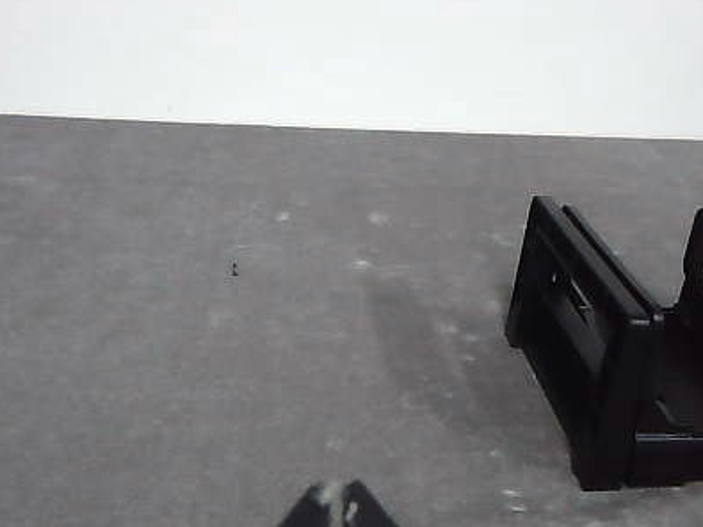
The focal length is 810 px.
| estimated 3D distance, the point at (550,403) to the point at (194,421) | 16.1 centimetres |
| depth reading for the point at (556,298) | 36.3 centimetres |
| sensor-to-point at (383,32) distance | 69.5 centimetres |
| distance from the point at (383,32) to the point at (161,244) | 30.8 centimetres |
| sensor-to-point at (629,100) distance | 73.7 centimetres |
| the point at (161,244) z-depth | 49.1 centimetres |
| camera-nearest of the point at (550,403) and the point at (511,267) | the point at (550,403) |
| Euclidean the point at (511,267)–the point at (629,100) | 32.1 centimetres |
